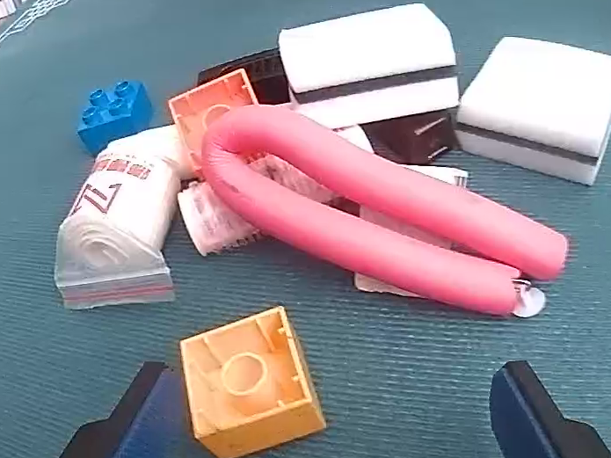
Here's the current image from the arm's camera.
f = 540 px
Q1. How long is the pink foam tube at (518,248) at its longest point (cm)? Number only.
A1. 10.4

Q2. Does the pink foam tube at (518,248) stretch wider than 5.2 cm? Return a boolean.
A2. false

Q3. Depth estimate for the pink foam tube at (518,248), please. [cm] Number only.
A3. 14.7

